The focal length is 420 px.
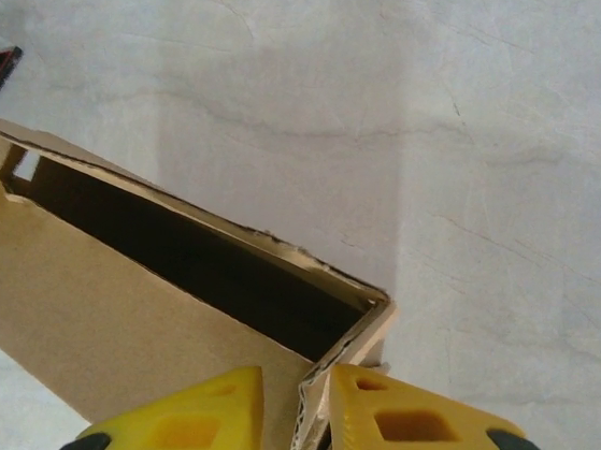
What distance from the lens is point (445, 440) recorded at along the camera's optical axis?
0.202 ft

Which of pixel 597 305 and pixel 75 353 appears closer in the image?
pixel 75 353

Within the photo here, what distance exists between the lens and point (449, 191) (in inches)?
10.72

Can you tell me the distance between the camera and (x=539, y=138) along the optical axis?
26.9cm

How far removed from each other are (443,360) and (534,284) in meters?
0.070

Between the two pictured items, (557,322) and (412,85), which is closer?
(557,322)

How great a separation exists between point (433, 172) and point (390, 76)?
0.251ft

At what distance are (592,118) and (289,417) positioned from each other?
0.268m

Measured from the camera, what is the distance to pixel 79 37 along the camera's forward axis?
1.192 feet

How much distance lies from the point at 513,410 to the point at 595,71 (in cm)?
21.6

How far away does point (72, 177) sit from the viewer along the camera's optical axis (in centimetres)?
15.2

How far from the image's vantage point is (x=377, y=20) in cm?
31.0

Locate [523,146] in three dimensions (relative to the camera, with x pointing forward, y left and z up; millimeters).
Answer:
(270, -141, 50)

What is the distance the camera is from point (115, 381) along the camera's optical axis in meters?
0.120

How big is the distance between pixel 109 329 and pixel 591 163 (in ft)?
0.916

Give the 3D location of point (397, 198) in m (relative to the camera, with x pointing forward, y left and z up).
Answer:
(0.278, -0.063, 0.017)

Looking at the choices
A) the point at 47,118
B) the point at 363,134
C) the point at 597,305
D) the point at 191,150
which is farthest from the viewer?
the point at 47,118

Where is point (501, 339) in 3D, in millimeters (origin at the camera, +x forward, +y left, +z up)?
(247, -117, -67)

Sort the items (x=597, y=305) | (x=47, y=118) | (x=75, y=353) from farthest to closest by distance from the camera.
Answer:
(x=47, y=118) > (x=597, y=305) > (x=75, y=353)

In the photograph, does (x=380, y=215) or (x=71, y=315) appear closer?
(x=71, y=315)

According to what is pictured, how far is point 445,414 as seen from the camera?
0.223 feet

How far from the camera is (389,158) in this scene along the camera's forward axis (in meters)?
0.285

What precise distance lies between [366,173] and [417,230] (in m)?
0.051
